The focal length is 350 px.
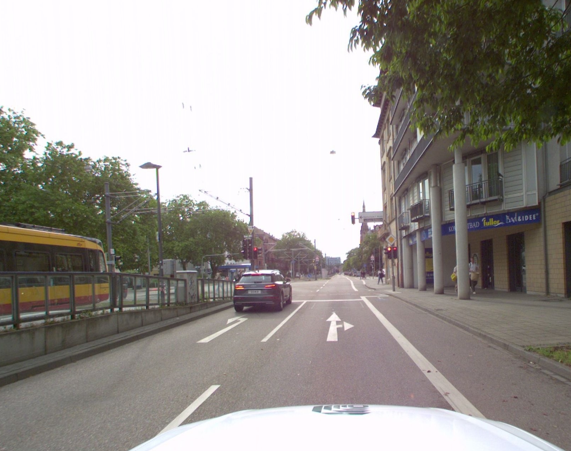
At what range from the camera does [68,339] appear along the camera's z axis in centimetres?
714

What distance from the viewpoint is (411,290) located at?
858 inches

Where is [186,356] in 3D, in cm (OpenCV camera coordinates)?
(-182, 244, 655)

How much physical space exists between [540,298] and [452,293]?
530 centimetres

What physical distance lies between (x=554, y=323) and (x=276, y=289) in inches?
359

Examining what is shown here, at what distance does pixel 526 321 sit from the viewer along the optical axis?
24.9 feet

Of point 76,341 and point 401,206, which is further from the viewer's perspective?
point 401,206

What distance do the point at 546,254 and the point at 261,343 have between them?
13005 mm

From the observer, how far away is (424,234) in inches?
803

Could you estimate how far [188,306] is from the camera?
12370mm

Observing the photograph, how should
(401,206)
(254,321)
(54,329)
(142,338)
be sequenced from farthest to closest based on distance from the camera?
(401,206), (254,321), (142,338), (54,329)

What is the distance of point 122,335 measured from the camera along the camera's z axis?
27.3 ft

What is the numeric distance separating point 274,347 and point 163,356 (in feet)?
6.77

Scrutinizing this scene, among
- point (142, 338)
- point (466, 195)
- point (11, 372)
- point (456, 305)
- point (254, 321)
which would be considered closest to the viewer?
point (11, 372)

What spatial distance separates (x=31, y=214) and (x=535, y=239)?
149 feet

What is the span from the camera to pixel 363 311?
1216cm

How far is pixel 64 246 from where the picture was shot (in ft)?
51.5

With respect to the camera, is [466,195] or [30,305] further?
[466,195]

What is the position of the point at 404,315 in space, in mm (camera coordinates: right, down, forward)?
(3923, 2896, 10581)

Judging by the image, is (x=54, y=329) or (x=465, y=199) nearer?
(x=54, y=329)

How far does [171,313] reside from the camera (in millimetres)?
11141

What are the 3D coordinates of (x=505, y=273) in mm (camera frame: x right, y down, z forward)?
(11798, 2452, 16838)

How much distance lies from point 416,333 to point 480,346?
1.68m
